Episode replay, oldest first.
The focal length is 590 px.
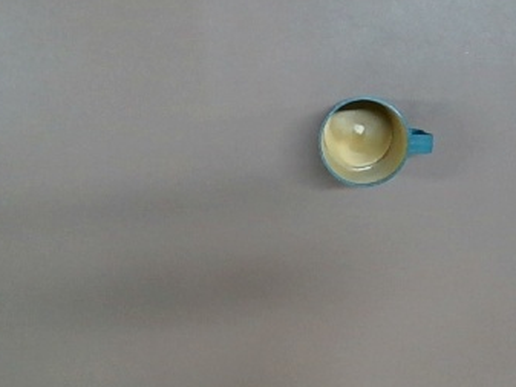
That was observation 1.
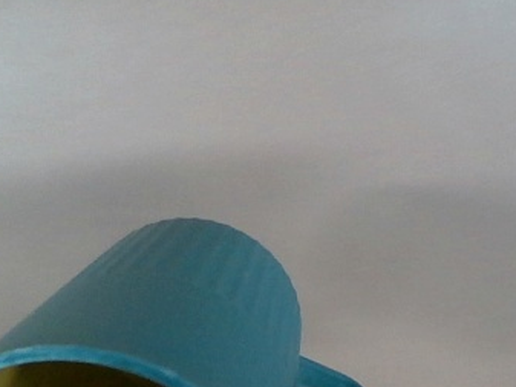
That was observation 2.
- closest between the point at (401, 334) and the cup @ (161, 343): cup @ (161, 343)
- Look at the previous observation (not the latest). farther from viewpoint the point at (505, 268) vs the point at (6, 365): point at (6, 365)
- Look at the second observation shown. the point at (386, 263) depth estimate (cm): 32
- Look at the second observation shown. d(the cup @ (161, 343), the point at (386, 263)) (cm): 22
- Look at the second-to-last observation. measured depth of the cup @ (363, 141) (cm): 61
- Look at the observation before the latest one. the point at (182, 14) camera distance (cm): 62
